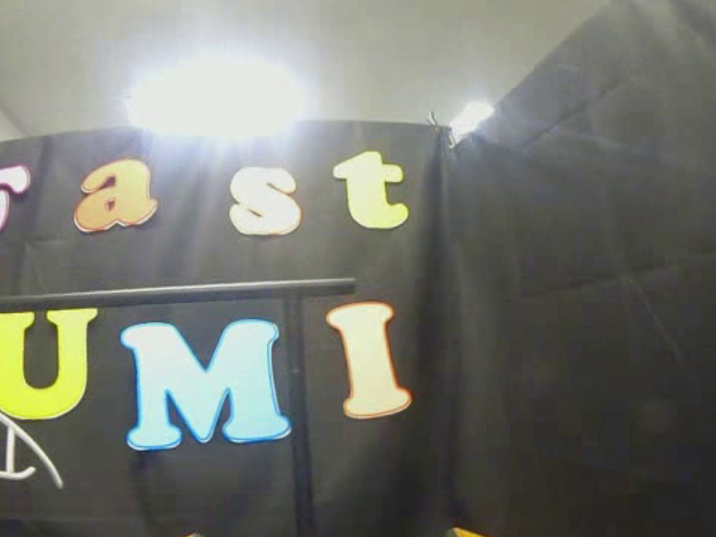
[INFO] 3D dist the surface at (612, 421) to the rail at (81, 300) (millimetres): 779
[INFO] the rail at (81, 300) depth from viewpoint (millimetres): 397
[INFO] sensor-to-surface at (379, 527) distance (millimetres): 960
[INFO] the surface at (421, 512)/the surface at (100, 512) closer to camera: surface at (100, 512)
[INFO] the surface at (612, 421) z distance from camera (millimetres): 672
